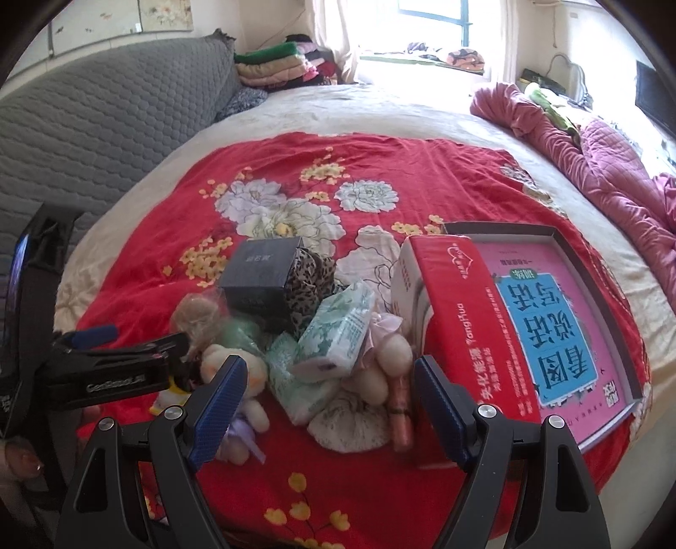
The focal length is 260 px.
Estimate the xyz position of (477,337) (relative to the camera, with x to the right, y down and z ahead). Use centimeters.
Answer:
(9.4, 3.2, 15.0)

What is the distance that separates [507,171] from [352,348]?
1.955 feet

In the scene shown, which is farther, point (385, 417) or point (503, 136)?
point (503, 136)

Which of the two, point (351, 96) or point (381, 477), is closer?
point (381, 477)

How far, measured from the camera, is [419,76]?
192.7 cm

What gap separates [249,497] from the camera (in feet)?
0.500

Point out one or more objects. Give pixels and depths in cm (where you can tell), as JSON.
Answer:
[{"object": "leopard-print cloth", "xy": [311, 279], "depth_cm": 22.8}, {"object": "pink book", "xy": [562, 321]}, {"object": "cream plush toy", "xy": [254, 372], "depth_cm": 19.6}, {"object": "red floral blanket", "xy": [178, 203], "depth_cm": 43.8}, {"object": "white drawstring pouch", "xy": [351, 427], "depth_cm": 18.1}, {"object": "dark blue box", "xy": [260, 275], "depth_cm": 23.3}]

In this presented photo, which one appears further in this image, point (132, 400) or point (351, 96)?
point (351, 96)

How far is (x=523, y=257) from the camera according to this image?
0.296 m

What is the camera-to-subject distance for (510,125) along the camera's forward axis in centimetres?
68.6

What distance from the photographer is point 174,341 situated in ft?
0.518

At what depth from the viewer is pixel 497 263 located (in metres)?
0.292

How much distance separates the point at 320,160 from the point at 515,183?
42.2 cm

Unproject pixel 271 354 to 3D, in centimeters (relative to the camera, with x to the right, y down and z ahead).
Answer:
(-5.4, 5.7, 21.8)

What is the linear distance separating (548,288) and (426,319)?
24.5cm

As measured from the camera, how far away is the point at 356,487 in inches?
6.22

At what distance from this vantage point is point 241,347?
211 mm

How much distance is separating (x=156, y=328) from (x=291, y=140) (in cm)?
51.5
